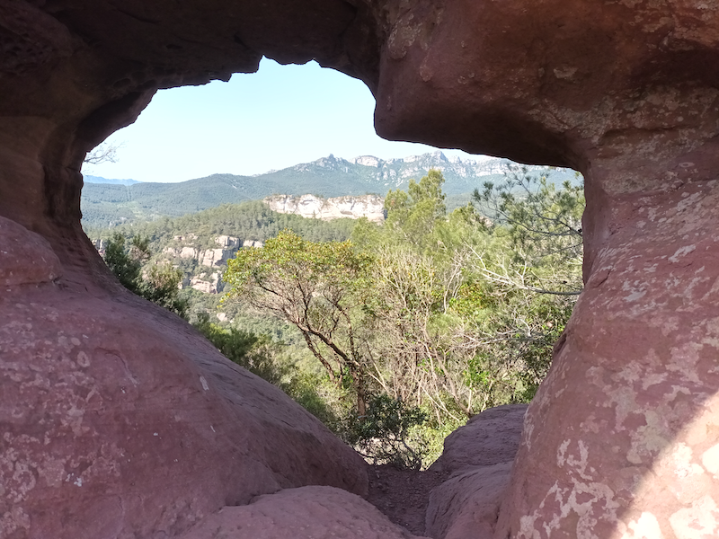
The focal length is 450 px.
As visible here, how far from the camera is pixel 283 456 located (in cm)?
330

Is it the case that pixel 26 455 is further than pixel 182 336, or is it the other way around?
pixel 182 336

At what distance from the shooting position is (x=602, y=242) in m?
2.52

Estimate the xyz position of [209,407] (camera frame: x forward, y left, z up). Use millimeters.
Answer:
(2660, 886, -817)

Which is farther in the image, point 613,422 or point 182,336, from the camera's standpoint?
point 182,336

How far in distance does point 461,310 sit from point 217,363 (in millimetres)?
6497

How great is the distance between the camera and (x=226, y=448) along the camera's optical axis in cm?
255

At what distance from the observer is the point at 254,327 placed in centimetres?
2509

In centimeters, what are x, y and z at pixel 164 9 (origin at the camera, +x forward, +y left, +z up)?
(380, 166, 220)

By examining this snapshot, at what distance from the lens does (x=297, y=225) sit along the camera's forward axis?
220ft

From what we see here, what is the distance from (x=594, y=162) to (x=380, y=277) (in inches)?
335

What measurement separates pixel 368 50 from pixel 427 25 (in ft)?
4.15

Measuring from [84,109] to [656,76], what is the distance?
16.0 ft

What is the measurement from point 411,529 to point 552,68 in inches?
141

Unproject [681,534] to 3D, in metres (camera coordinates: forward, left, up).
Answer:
(1.47, -1.06, -0.87)

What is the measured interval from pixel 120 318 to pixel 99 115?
10.9 feet

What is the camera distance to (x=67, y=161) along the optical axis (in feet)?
15.5

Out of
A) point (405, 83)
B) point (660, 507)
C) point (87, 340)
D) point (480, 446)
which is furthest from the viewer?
point (480, 446)

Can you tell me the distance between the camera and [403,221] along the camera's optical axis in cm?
1986

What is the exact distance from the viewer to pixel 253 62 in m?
4.69

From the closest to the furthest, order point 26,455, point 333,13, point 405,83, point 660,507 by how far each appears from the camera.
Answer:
point 660,507, point 26,455, point 405,83, point 333,13

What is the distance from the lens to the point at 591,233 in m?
2.90

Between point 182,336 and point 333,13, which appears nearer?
point 333,13
